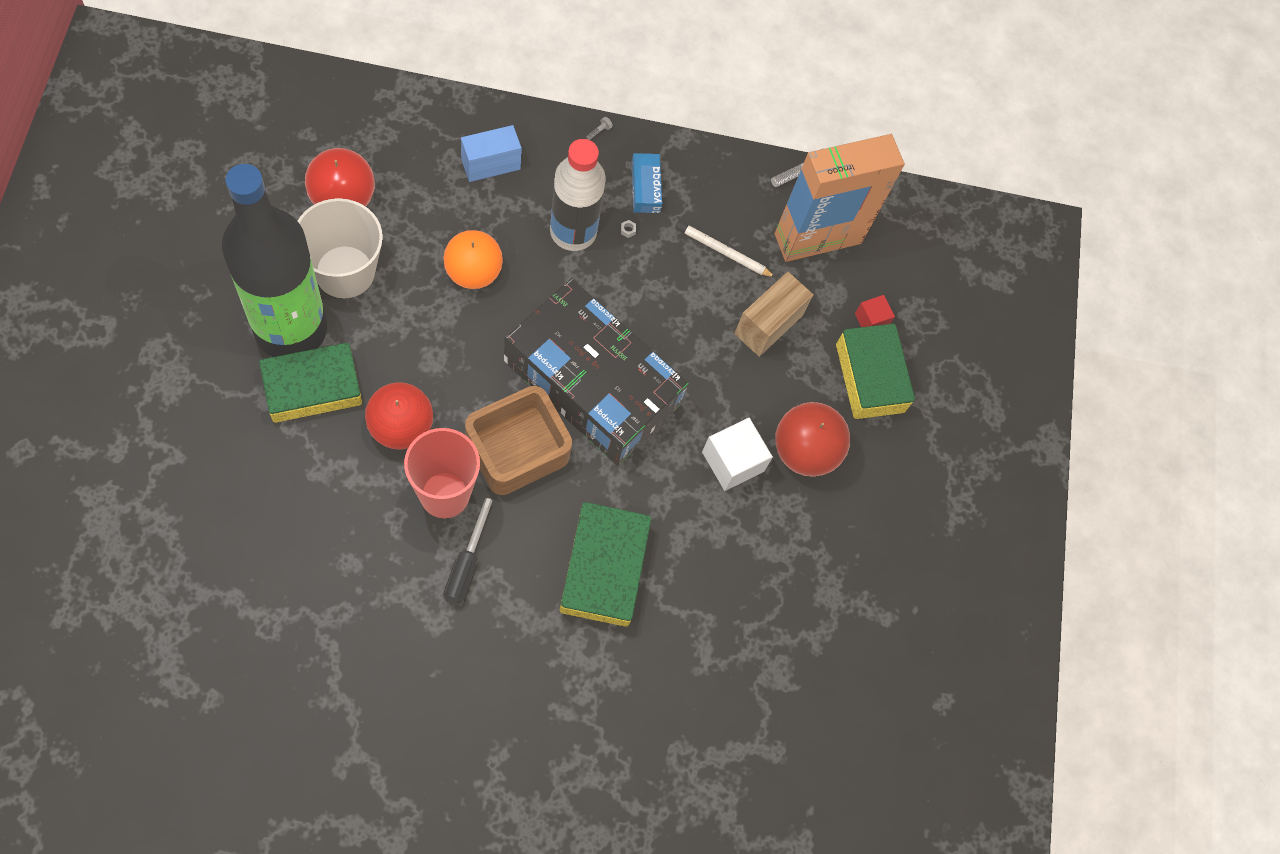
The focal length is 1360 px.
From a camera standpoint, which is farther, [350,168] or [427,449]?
[350,168]

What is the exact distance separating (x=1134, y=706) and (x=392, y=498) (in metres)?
1.246

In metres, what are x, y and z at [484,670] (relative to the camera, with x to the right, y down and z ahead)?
(-0.152, 0.238, 1.330)

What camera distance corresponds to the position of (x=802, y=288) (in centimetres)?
145.5

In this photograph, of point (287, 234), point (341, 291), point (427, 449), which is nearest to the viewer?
point (287, 234)

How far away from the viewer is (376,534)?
4.482ft

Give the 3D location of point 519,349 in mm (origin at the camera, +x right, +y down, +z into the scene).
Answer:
(-123, -79, 1386)

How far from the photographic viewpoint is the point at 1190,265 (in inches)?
91.75

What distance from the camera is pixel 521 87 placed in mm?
2310

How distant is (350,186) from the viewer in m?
1.433

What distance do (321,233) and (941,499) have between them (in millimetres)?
715

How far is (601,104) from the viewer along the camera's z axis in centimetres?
231.6

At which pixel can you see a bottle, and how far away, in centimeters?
(271, 269), 124.2 centimeters

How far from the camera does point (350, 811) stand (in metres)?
1.271

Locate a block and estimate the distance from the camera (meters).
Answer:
[874, 312], 1.484 meters

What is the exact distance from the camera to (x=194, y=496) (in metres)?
1.360

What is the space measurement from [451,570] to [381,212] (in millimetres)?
416

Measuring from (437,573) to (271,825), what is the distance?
0.921 ft

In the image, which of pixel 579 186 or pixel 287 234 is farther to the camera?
pixel 579 186
